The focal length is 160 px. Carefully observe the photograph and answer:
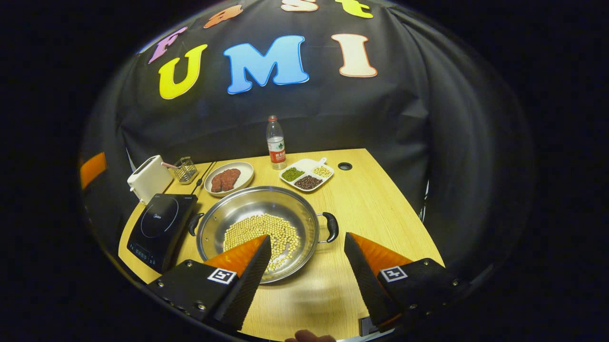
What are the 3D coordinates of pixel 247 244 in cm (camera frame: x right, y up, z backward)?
(-5.2, -7.2, -11.8)

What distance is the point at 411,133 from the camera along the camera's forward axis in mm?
557

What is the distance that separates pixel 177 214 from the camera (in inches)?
12.20

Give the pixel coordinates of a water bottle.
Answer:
[276,142]

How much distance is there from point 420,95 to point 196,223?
3.167 feet

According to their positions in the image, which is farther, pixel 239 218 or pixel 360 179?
pixel 360 179

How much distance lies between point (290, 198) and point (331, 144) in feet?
1.369

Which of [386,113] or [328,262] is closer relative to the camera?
[328,262]

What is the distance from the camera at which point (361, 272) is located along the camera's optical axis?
9.0 cm

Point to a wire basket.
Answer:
(184,169)

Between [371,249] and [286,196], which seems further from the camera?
[286,196]

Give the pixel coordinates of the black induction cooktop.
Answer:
[159,228]

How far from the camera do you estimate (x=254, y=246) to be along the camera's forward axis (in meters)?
0.117

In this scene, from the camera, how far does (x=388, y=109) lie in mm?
537

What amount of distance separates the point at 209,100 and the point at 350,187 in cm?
71.7

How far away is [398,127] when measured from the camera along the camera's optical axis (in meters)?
0.569

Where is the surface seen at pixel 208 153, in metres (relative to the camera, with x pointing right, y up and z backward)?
(-0.501, 0.124, -0.666)

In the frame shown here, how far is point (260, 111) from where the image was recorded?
0.579 meters

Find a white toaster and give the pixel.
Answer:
[148,178]

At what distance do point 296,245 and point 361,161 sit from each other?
45.0cm

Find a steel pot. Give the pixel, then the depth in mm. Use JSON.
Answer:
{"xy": [259, 228], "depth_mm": 349}

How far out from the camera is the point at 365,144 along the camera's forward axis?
66.4cm
